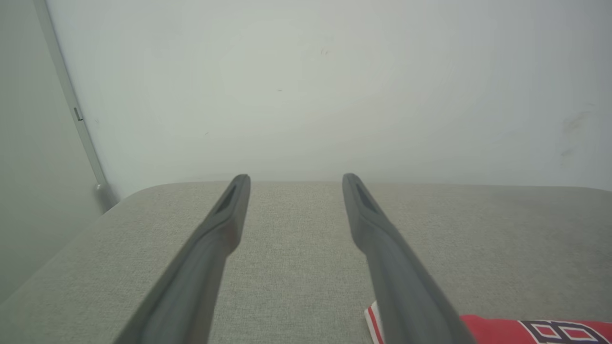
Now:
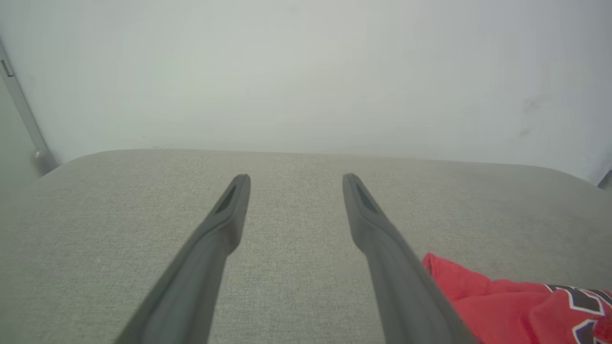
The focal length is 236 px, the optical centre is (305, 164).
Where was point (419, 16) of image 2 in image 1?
[443, 48]
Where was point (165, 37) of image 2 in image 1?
[212, 83]
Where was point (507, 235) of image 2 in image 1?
[555, 263]
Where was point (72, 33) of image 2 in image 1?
[135, 84]
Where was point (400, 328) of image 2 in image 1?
on the gripper
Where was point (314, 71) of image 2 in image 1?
[345, 105]
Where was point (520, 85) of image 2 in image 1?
[556, 104]
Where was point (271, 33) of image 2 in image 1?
[305, 74]
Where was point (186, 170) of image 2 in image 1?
hidden
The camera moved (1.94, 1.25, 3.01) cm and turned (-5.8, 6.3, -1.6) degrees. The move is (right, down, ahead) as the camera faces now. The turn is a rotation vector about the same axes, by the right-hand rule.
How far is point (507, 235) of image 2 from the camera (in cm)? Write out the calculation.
Match in image 1: (555, 263)
Lens distortion: too large to triangulate
Estimated depth ≈ 29.4 cm
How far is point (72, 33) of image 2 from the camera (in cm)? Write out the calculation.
Match in image 1: (135, 84)
Lens distortion: too large to triangulate
Estimated depth ≈ 48.9 cm
